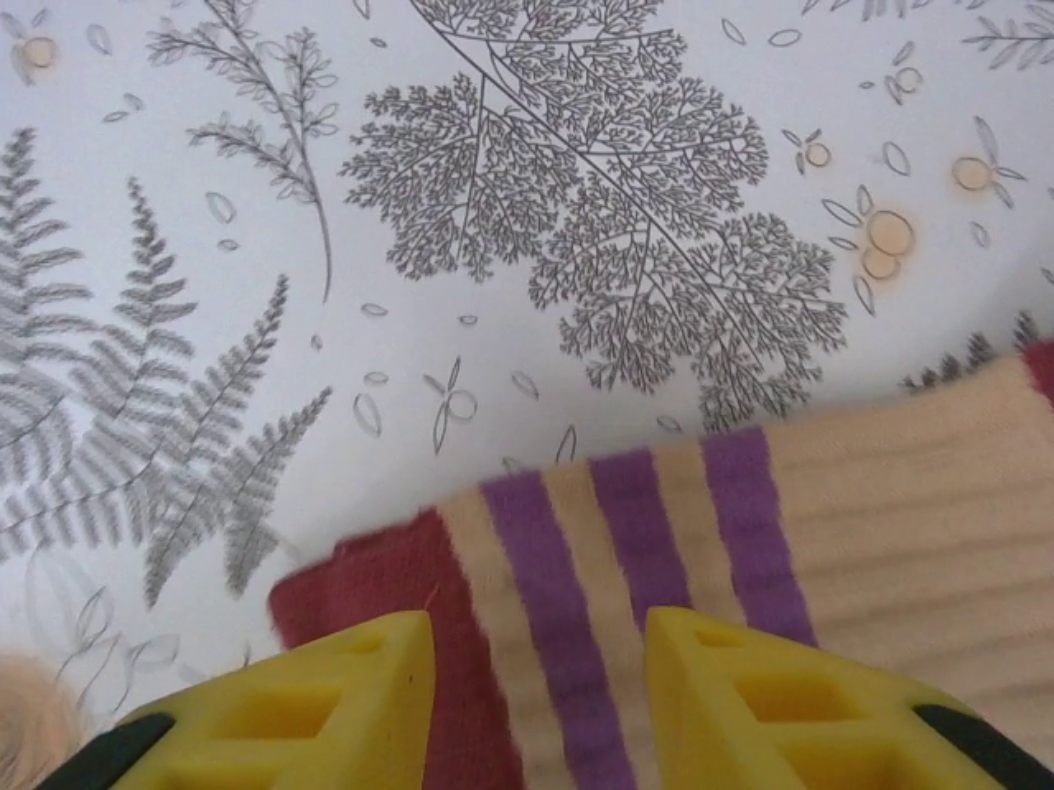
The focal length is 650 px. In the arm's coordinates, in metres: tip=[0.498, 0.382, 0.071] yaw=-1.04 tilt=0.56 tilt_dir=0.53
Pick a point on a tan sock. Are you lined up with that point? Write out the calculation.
Tan sock: pixel (890, 494)
Going straight down, the gripper lands at: (537, 595)
Offset right in the picture ~ 0.073 m
Offset up in the picture ~ 0.018 m
Picture right, in the arm's axes = (cos(yaw), sin(yaw)) = (cos(-1.04), sin(-1.04)) = (0.506, -0.862)
Picture up, in the arm's axes = (-sin(yaw), cos(yaw)) = (0.862, 0.506)
Move = offset right * picture right + offset up * picture up = 0.073 * (0.506, -0.862) + 0.018 * (0.862, 0.506) = (0.052, -0.054) m
Goal = tip + move = (0.498, 0.382) + (0.052, -0.054) = (0.550, 0.328) m
Distance to move = sqrt(0.052**2 + (-0.054)**2) = 0.075 m
Lined up (within 0.02 m)? 0.075 >= 0.02, so no
